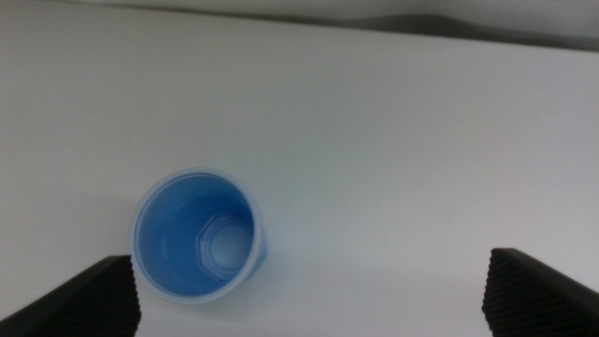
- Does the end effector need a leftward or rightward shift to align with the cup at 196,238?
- left
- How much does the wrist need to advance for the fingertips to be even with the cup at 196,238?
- 16.3 cm
